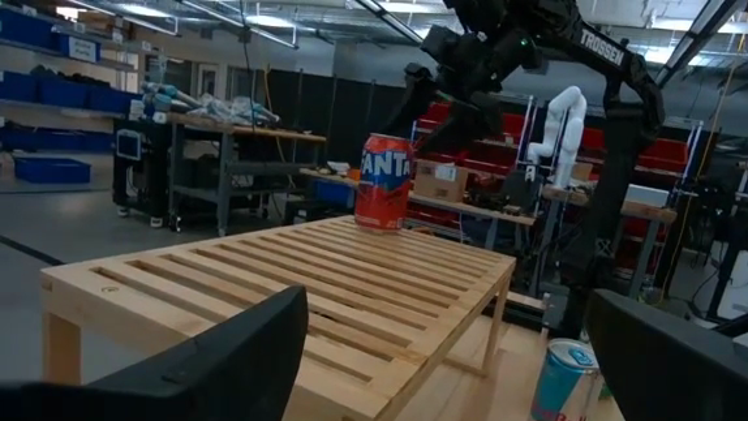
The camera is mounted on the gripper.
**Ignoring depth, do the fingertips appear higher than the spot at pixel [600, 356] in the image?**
yes

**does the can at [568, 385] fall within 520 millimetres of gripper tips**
yes

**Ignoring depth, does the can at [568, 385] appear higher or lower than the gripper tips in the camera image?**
lower

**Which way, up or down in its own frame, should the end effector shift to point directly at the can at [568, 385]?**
down

